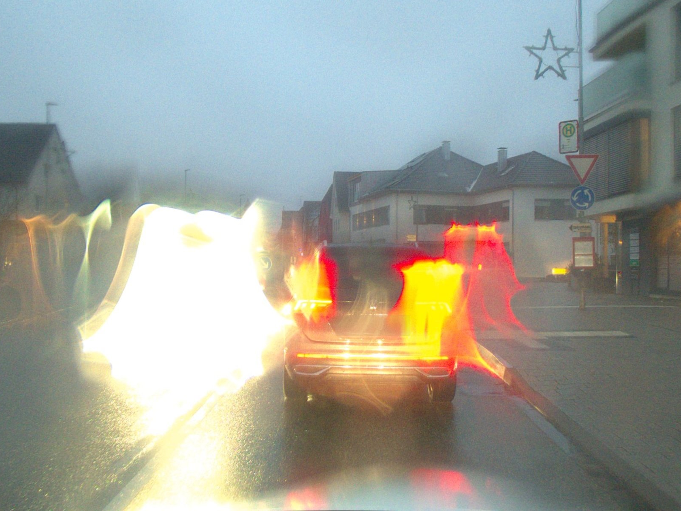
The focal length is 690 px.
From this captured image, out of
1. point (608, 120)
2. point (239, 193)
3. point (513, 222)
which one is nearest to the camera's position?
point (239, 193)

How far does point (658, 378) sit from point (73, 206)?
2623 inches

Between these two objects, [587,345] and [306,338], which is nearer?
[306,338]

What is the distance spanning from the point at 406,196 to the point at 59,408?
2278 inches

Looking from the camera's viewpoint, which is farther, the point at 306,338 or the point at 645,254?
the point at 645,254

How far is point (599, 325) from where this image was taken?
509 inches

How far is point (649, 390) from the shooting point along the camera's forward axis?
739 cm

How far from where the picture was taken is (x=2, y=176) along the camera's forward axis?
5728 centimetres

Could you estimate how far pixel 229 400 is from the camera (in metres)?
7.22

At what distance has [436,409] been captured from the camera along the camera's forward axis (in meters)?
6.58

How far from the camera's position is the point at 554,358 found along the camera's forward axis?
9154 millimetres

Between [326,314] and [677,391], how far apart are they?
12.7 feet

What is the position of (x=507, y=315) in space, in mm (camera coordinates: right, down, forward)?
(3737, 1269, 15384)

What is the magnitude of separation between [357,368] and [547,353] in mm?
4128

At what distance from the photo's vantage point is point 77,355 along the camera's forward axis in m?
9.58

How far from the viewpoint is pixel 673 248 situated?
73.6ft

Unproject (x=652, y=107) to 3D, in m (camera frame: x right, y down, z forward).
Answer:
(10.49, -4.76, 23.16)

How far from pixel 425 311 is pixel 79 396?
3.61 meters

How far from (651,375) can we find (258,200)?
1304 cm

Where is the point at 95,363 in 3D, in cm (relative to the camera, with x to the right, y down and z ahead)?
(-324, 136, 908)

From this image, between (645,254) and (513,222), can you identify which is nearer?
(645,254)

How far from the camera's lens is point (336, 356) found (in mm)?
6427

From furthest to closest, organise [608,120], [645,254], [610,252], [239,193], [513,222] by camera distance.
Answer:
[513,222] → [610,252] → [608,120] → [645,254] → [239,193]
